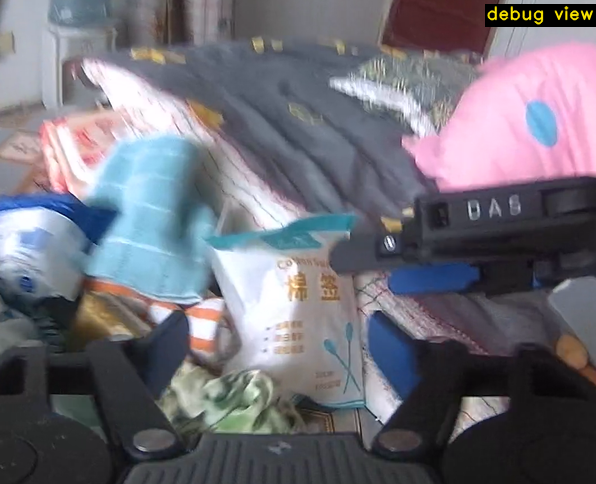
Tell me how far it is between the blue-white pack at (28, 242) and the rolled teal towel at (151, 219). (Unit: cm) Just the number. 8.4
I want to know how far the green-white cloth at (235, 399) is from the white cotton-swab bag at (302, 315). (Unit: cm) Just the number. 6.4
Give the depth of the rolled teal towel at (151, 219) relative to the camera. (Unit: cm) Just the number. 26.2
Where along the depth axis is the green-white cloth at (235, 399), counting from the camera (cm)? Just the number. 17.8
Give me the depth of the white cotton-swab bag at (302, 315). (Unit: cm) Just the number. 22.5
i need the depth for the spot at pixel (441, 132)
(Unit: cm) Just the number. 45.9
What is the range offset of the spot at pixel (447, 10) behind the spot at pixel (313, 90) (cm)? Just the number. 168.2
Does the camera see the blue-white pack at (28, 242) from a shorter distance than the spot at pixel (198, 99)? yep
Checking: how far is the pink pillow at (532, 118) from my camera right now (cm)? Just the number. 38.9
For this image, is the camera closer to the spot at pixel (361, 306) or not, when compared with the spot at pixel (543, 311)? yep
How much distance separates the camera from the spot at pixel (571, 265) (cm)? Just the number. 15.8
